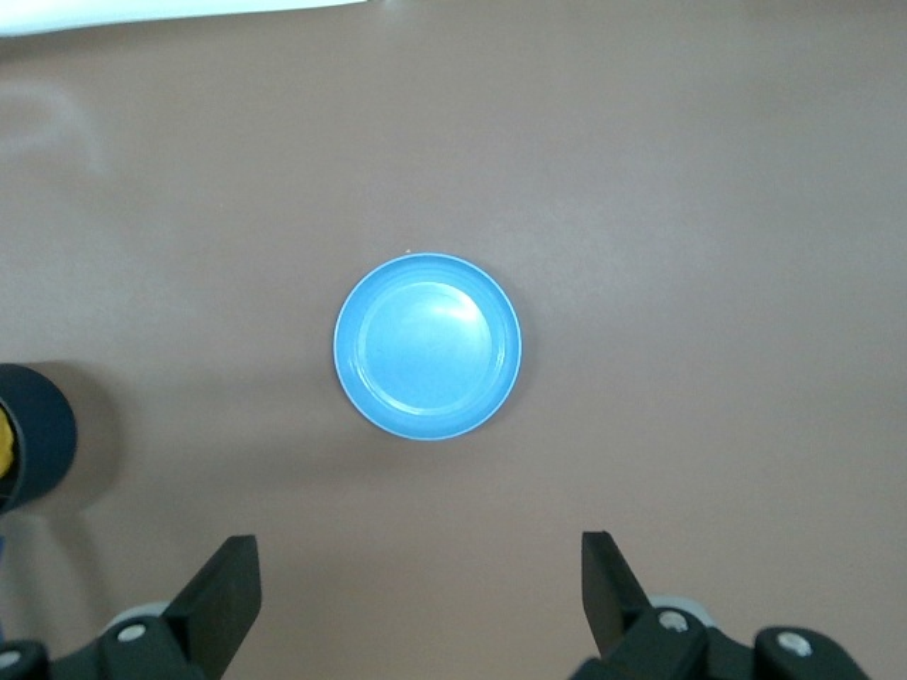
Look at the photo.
depth at the plate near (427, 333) (metres): 0.590
wrist-cam vertical offset from the gripper's centerline to the plate (metres; count up as positive): 0.019
